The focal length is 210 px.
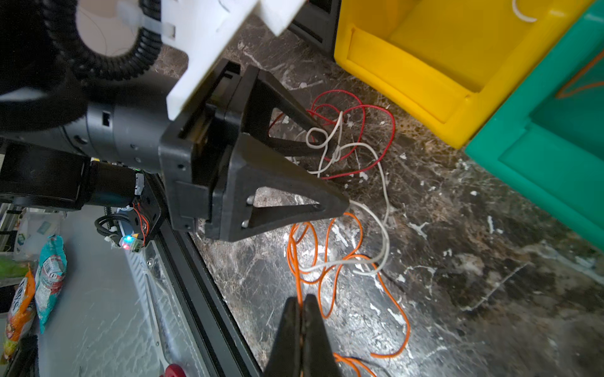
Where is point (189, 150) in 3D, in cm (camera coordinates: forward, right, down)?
(9.1, -4.8, -1.5)

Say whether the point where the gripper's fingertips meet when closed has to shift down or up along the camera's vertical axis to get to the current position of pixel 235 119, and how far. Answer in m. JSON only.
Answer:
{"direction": "up", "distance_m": 0.085}

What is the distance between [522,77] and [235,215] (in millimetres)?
147

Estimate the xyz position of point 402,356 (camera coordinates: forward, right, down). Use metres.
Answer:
(0.149, 0.072, 0.111)

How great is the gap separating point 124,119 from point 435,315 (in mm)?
219

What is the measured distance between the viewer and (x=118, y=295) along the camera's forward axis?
13.46 inches

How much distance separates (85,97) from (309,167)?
0.520 ft

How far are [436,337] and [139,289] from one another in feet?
1.235

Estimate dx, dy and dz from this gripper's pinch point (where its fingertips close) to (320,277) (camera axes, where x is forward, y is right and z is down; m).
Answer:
(0.091, 0.017, 0.023)

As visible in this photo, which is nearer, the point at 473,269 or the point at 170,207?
the point at 170,207

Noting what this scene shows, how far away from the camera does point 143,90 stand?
0.114m

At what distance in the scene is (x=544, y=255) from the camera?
0.123 m

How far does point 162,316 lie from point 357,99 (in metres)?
0.340

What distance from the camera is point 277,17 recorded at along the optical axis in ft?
0.267

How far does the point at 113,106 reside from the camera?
0.109m

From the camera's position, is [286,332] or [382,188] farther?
[382,188]

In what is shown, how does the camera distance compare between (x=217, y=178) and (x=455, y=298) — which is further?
(x=455, y=298)

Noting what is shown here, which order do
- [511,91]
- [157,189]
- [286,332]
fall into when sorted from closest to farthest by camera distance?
[286,332] → [511,91] → [157,189]

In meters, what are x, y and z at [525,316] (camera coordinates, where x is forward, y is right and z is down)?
(0.123, 0.131, 0.070)

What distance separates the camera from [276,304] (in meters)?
0.204

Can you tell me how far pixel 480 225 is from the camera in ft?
0.459

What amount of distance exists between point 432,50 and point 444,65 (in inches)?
0.64

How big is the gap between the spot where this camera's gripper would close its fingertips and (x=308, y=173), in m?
0.063

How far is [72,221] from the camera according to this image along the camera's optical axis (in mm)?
495

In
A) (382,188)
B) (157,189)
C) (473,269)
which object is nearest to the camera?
(473,269)

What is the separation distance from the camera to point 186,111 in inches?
4.15

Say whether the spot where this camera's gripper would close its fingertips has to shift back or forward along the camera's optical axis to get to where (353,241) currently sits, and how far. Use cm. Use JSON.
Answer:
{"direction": "forward", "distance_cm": 8.3}
